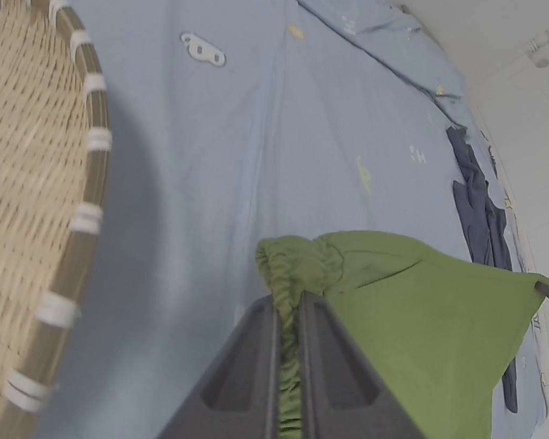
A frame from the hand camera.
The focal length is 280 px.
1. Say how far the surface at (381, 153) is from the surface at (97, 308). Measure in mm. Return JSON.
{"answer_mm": 373}
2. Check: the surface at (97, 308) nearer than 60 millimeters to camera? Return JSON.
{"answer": false}
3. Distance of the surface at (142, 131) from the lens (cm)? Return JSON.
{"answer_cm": 18.0}
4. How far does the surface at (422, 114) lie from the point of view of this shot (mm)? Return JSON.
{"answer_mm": 563}
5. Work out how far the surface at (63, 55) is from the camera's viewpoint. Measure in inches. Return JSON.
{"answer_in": 4.1}
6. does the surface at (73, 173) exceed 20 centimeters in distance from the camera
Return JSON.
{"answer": false}
